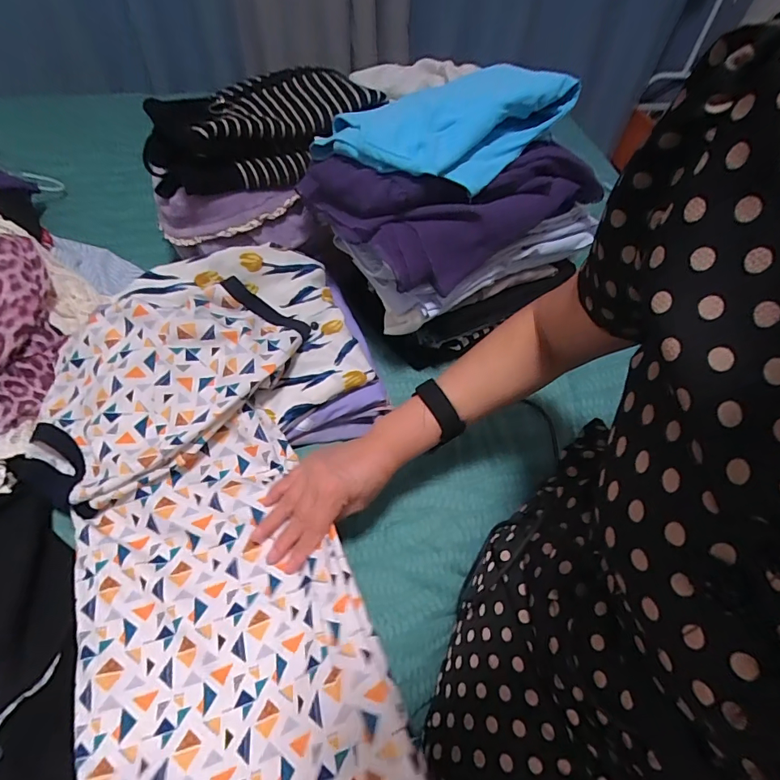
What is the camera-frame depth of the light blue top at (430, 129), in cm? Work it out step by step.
Edge pixels: (315, 158), (567, 75)
Physical size across the view: about 30.8 cm
Apparent size = sqrt((567 - 315)^2 + (158 - 75)^2) = 265 px
Focal length: about 450 px
Distance from the camera = focal length * physical size / apparent size = 450 * 30.8 / 265 = 52.3 cm
